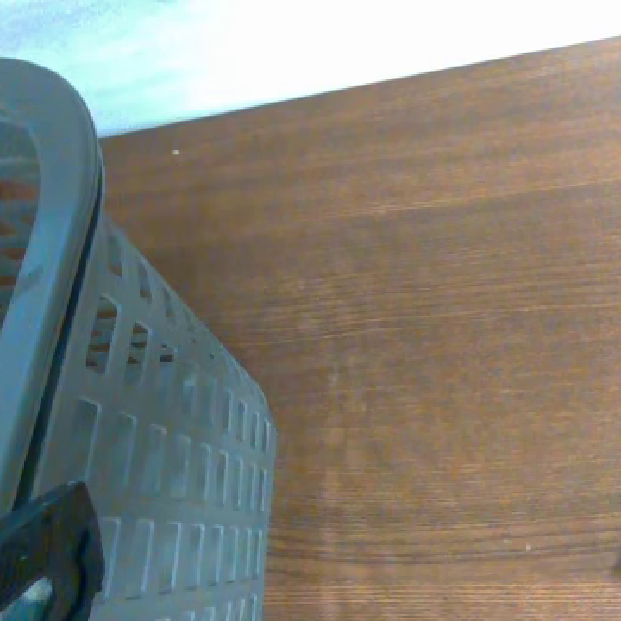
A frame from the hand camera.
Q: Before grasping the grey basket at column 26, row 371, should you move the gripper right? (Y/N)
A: N
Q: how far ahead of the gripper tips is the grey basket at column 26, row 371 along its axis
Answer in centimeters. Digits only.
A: 5
